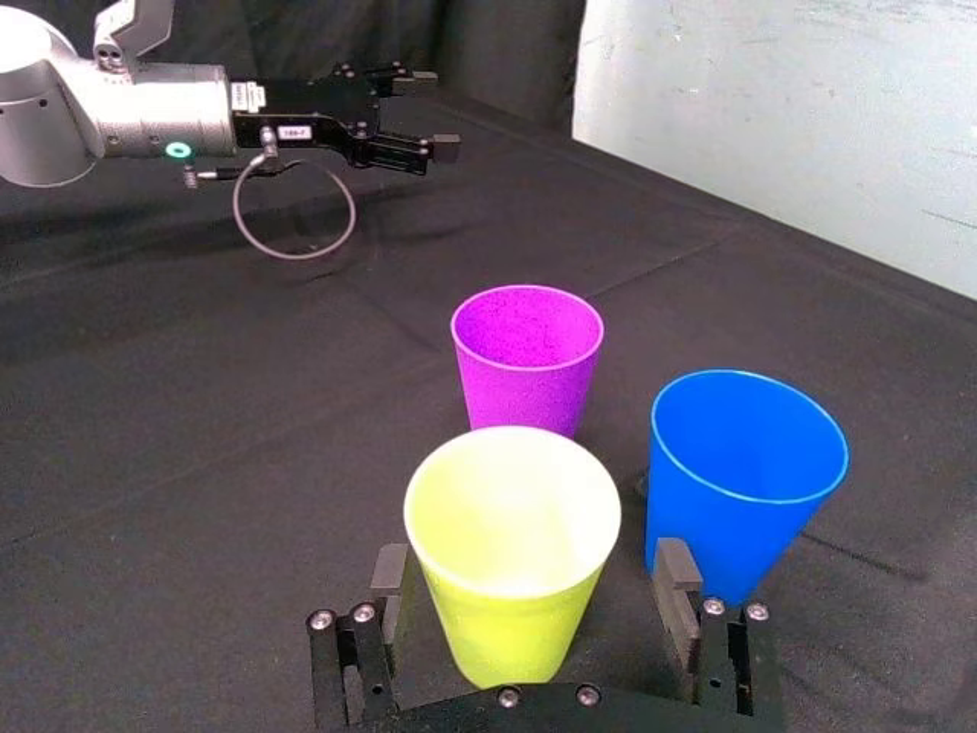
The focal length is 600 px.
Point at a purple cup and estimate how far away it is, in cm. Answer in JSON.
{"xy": [527, 339], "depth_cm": 29.4}
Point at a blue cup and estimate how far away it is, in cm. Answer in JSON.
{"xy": [748, 454], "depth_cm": 24.1}
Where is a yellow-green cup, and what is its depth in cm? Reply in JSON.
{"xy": [510, 507], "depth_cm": 21.0}
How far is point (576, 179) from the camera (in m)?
0.596
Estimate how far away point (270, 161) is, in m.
0.400
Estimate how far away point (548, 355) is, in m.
0.296
